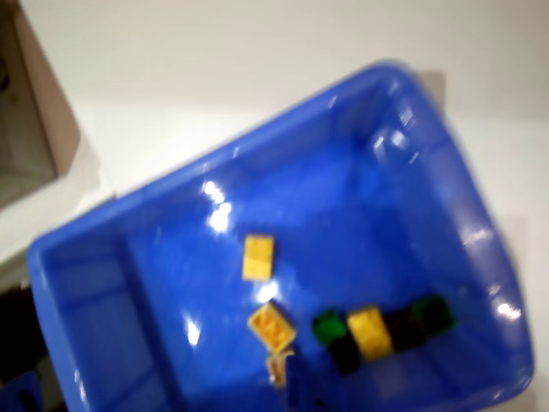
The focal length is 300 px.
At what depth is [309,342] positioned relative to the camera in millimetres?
215

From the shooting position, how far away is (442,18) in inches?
7.10

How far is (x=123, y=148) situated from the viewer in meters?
0.240

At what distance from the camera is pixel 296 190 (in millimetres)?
212

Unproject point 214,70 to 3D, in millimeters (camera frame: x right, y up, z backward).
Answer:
(-43, 102, -219)

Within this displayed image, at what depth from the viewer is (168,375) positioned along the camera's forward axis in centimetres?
23.9

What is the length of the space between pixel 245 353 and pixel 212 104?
0.619 ft

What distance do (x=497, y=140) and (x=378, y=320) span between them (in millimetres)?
132

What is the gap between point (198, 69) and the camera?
8.75 inches

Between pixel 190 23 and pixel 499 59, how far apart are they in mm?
207

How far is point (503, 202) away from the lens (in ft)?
0.601

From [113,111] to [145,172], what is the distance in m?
0.056

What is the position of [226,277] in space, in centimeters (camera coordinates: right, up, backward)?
(-3.5, -5.2, -22.7)

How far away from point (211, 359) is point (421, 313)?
6.17 inches

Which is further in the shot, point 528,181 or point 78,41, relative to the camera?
point 78,41

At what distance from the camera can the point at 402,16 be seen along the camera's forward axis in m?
0.185

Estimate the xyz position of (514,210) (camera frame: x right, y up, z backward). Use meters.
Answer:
(0.148, 0.000, -0.183)

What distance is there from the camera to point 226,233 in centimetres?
22.5

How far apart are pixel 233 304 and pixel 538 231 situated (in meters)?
0.206
